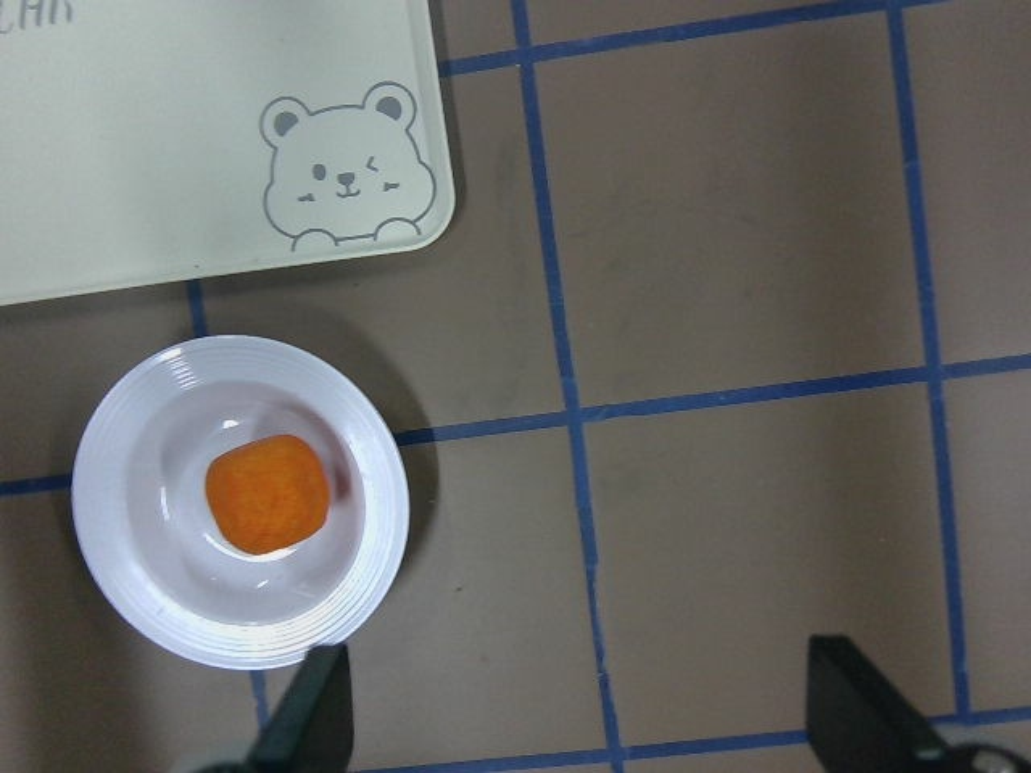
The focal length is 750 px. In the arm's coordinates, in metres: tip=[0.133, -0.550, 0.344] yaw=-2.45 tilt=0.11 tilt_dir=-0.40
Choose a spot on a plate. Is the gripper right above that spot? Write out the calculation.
Plate: at (227, 607)
Where the gripper would land: (565, 465)
Error right in the image ≈ -0.228 m
Error up in the image ≈ -0.092 m
Image right, in the arm's axes = (cos(yaw), sin(yaw)) = (cos(-2.45), sin(-2.45)) = (-0.770, -0.638)
Image up, in the arm's axes = (-sin(yaw), cos(yaw)) = (0.638, -0.770)
Move = error right · image right + error up · image up = -0.228 · (-0.770, -0.638) + (-0.092) · (0.638, -0.770) = (0.117, 0.216) m
Goal = tip + move = (0.133, -0.550) + (0.117, 0.216) = (0.250, -0.334) m
Distance to move = √(0.117² + 0.216²) = 0.246 m
Lined up (within 0.02 m)? 0.246 ≥ 0.02, so no
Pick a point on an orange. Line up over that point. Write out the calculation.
Orange: at (266, 487)
Where the gripper would land: (565, 465)
Error right in the image ≈ -0.177 m
Error up in the image ≈ -0.002 m
Image right, in the arm's axes = (cos(yaw), sin(yaw)) = (cos(-2.45), sin(-2.45)) = (-0.770, -0.638)
Image up, in the arm's axes = (-sin(yaw), cos(yaw)) = (0.638, -0.770)
Move = error right · image right + error up · image up = -0.177 · (-0.770, -0.638) + (-0.002) · (0.638, -0.770) = (0.135, 0.114) m
Goal = tip + move = (0.133, -0.550) + (0.135, 0.114) = (0.268, -0.436) m
Distance to move = √(0.135² + 0.114²) = 0.177 m
Lined up before the move (within 0.02 m)? 0.177 ≥ 0.02, so no
